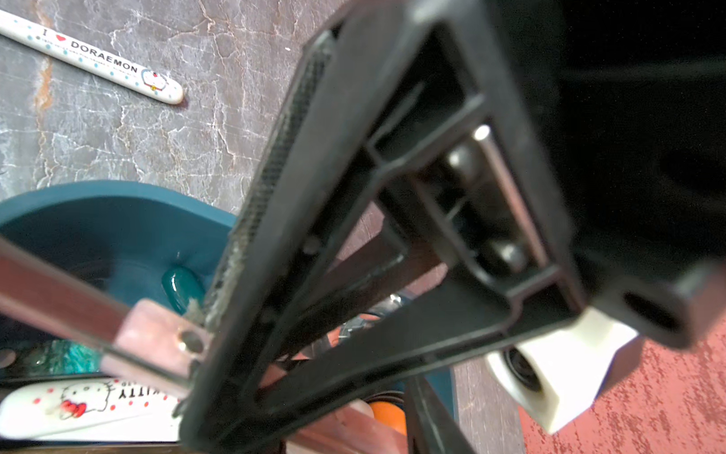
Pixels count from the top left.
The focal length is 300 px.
true distance point (180, 147) to point (128, 67) (mm) = 47
point (163, 7) vs point (278, 437) depth delta (mm) = 138
depth reading for point (109, 191) (mm) = 96
point (180, 147) vs point (1, 375) nearer = point (1, 375)
greater camera distance (point (219, 122), point (128, 67)) = point (219, 122)
